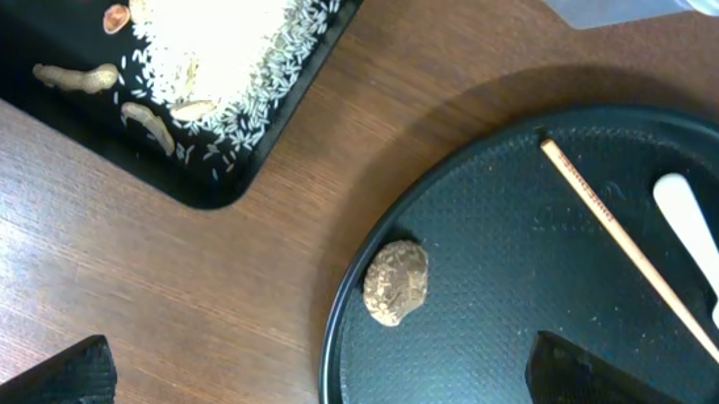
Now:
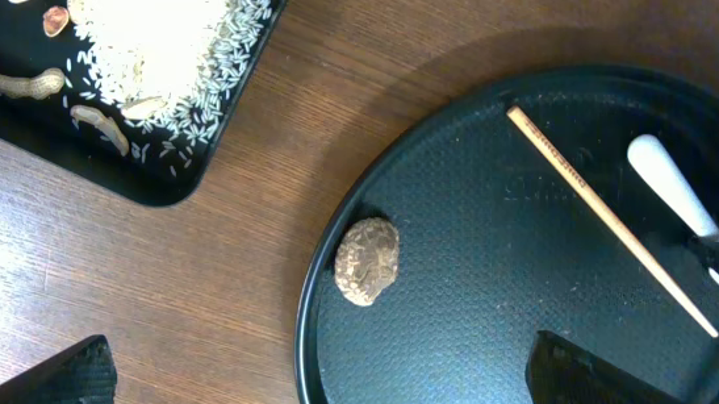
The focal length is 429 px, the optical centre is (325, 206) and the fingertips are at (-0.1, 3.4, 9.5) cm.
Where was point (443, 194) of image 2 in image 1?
[473, 220]
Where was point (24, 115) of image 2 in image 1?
[74, 107]
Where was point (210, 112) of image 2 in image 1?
[258, 119]
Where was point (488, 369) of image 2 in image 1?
[505, 392]
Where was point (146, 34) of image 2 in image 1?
[204, 39]
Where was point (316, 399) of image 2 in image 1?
out of view
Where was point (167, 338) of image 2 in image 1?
[191, 339]
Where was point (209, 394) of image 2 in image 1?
[227, 396]
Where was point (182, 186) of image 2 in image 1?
[223, 190]
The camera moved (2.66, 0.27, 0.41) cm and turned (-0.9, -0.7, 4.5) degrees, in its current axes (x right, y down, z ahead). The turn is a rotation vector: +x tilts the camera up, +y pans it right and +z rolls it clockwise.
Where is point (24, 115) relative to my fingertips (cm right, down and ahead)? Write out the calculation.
In image 1: (74, 107)
Lens distortion: small
With the camera's turn undone = (74, 107) rotated by (0.9, 0.7, -4.5) degrees = (73, 120)
Shift in x = 73 − 24 = 49 px
Pixels from centre = 73 − 325 = -252 px
Depth = (focal length × move right − pixels from centre × move ahead) ÷ shift = (429 × 2.66 − (-252) × 0.41) ÷ 49 = (1141.14 − (-103.32)) ÷ 49 = 1244.46 ÷ 49 = 25.4 cm
Right of the camera ≈ -18.1 cm
Down from the camera ≈ -5.5 cm
From the fingertips = (right, down, depth) − fingertips = (-18.1, -5.5, 25.4) − (-0.1, 3.4, 9.5) = (-18.0, -8.9, 15.9) cm
Between the fingers? no
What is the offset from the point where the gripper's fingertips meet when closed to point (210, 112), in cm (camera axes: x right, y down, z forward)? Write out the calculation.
In image 1: (258, 119)
Lens distortion: small
With the camera's turn undone = (258, 119) rotated by (0.9, 0.7, -4.5) degrees = (256, 117)
Shift in x = 256 − 210 = 46 px
Pixels from centre = 256 − 325 = -69 px
Depth = (focal length × move right − pixels from centre × move ahead) ÷ shift = (429 × 2.66 − (-69) × 0.41) ÷ 46 = (1141.14 − (-28.29)) ÷ 46 = 1169.43 ÷ 46 = 25.4 cm
Right of the camera = (x − centre x) × depth ÷ focal length = (210 − 325) × 25.4 ÷ 429 = -6.8 cm
Down from the camera = (y − centre y) × depth ÷ focal length = (112 − 206) × 25.4 ÷ 429 = -5.6 cm
From the fingertips = (right, down, depth) − fingertips = (-6.8, -5.6, 25.4) − (-0.1, 3.4, 9.5) = (-6.7, -9.0, 15.9) cm
Between the fingers? no
